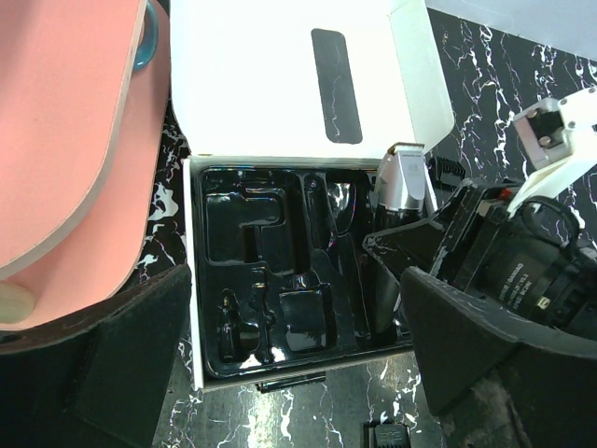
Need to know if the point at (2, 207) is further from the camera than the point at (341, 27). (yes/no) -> No.
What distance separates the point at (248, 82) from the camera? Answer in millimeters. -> Depth: 384 mm.
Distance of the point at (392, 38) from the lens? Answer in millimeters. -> Estimated at 465 mm.
